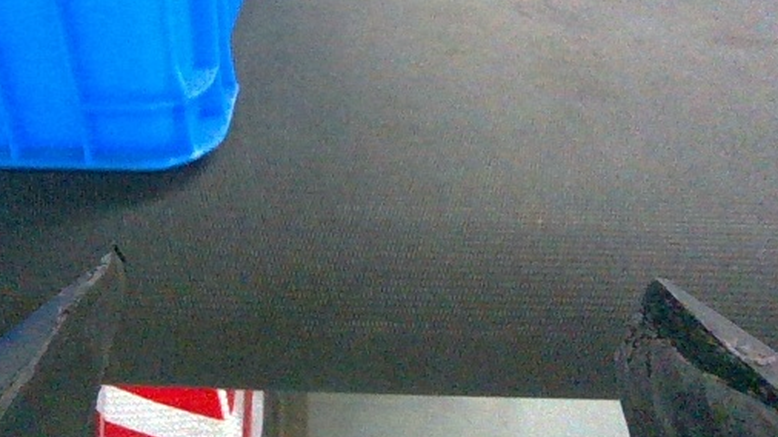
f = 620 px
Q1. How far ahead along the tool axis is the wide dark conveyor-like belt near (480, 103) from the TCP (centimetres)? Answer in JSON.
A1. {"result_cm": 20.3}

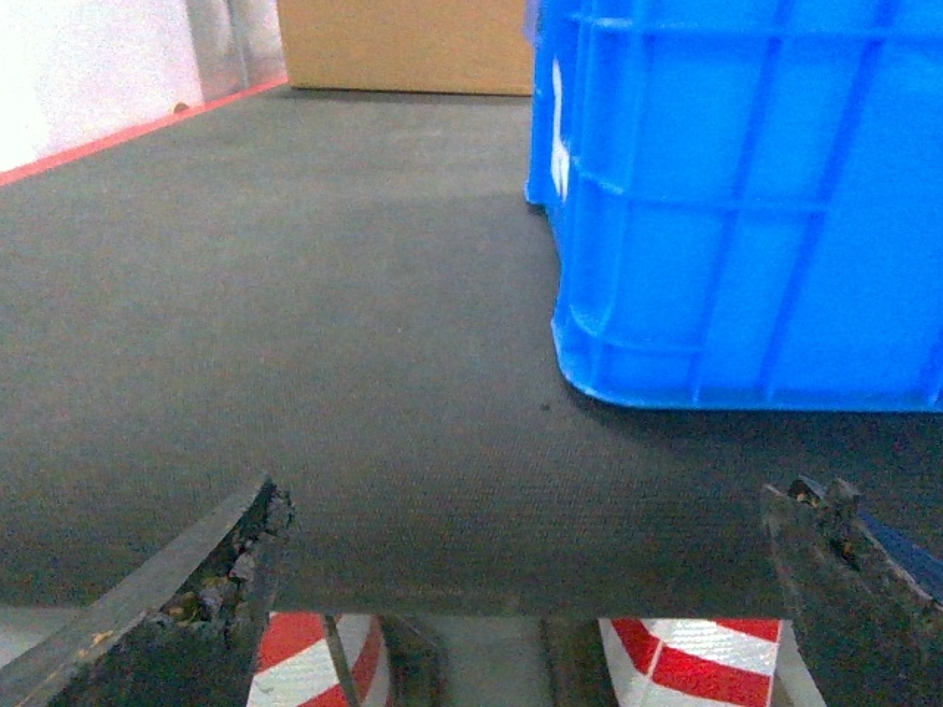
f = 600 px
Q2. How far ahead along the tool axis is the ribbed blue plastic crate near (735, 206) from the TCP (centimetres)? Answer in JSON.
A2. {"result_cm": 11.6}

